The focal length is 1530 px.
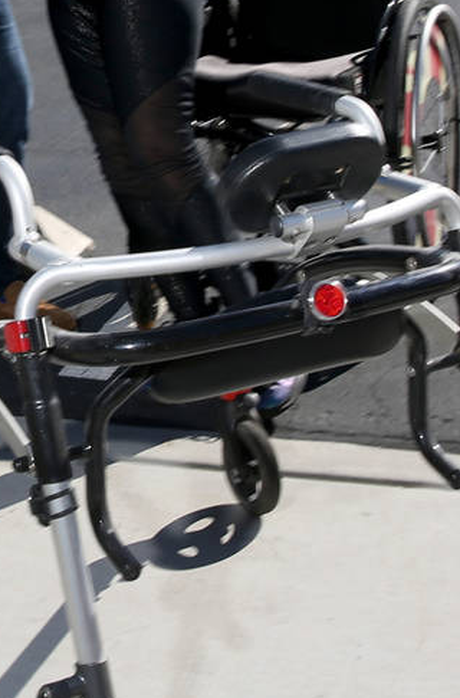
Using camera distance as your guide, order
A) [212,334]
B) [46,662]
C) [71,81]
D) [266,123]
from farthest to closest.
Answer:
1. [266,123]
2. [71,81]
3. [46,662]
4. [212,334]

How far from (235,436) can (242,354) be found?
97 centimetres

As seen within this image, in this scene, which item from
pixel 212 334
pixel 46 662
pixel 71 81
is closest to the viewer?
pixel 212 334

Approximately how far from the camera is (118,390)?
7.52 feet

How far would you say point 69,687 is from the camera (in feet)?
7.09

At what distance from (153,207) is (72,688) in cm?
150

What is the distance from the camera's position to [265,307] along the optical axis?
2.17 meters

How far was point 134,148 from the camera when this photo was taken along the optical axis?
10.8 ft

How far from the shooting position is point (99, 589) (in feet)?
10.1

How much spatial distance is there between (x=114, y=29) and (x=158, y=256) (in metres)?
1.16

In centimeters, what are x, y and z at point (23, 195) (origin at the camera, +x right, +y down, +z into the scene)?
(-31, -23, 232)

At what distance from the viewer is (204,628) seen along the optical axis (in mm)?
2926

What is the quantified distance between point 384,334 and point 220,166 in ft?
6.22

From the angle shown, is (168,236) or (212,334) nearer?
(212,334)

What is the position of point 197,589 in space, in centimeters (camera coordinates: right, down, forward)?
(-6, 47, 305)

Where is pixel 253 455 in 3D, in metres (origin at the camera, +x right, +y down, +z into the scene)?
(0.05, 0.22, 3.18)

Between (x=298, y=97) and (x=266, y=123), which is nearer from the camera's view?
(x=298, y=97)

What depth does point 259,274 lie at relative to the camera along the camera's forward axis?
3.91 m

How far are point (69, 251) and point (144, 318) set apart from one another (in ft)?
1.98

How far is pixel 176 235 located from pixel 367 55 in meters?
0.81

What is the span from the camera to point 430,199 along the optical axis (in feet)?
7.59

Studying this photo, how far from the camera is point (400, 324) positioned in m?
2.39

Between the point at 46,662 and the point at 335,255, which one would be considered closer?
the point at 335,255
